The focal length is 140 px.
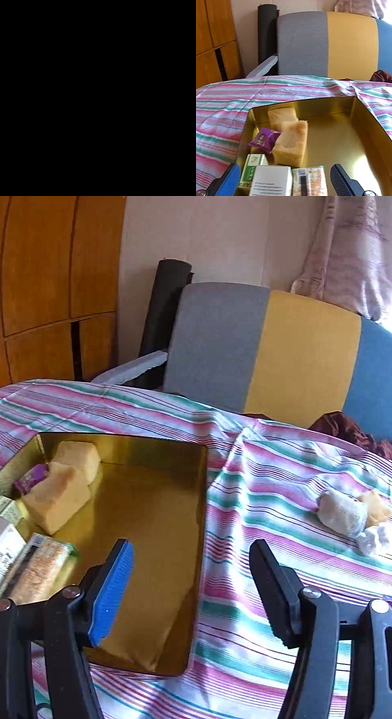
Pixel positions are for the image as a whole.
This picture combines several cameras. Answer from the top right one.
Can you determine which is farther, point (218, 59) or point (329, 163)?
point (218, 59)

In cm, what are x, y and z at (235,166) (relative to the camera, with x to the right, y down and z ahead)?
(-4.8, 5.4, 9.5)

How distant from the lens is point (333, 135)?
0.30 metres

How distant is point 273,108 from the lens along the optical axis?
0.34 metres

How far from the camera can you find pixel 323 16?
898 millimetres

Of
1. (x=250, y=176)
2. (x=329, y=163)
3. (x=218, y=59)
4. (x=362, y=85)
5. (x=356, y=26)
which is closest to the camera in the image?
(x=250, y=176)

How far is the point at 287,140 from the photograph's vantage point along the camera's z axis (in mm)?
241

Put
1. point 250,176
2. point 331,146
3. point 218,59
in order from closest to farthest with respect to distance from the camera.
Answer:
point 250,176, point 331,146, point 218,59

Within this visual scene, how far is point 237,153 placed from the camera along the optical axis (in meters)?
0.21

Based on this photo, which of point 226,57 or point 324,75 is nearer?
point 324,75

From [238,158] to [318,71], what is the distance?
0.91m

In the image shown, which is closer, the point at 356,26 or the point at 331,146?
the point at 331,146

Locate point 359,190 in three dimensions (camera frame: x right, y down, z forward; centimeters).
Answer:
(4.3, 5.5, 6.7)

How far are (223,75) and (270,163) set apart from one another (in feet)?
3.65

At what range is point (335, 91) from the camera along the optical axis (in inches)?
18.35

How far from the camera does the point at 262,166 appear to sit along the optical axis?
179 mm

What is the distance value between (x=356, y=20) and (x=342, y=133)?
36.72 inches

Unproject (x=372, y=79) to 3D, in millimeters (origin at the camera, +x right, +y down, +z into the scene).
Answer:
(437, -122, 699)

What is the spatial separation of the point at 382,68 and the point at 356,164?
3.053ft

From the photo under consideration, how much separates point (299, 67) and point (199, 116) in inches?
30.99

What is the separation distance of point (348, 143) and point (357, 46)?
33.54 inches

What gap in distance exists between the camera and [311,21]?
3.044 feet

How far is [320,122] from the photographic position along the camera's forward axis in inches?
13.27
